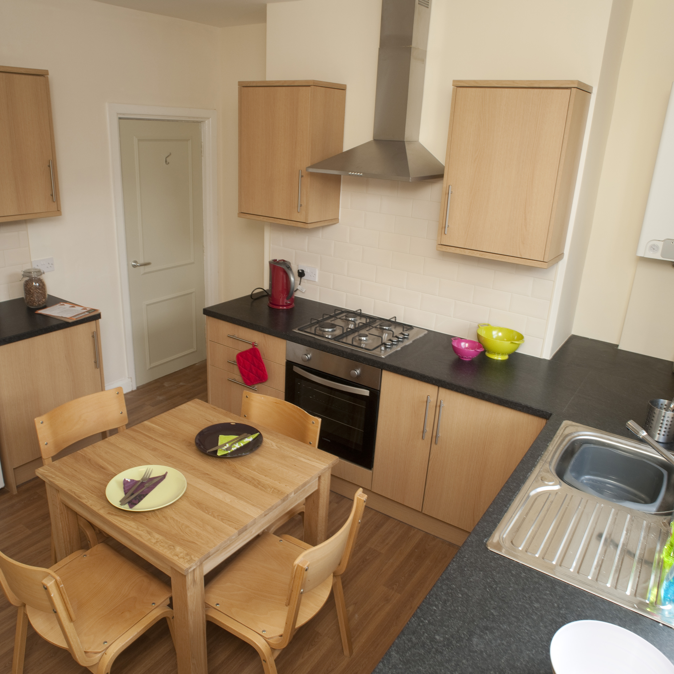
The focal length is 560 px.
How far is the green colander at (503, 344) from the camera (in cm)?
286.6
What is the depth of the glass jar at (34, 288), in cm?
344.8
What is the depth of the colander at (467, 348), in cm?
283.3
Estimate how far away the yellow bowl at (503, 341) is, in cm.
286.6
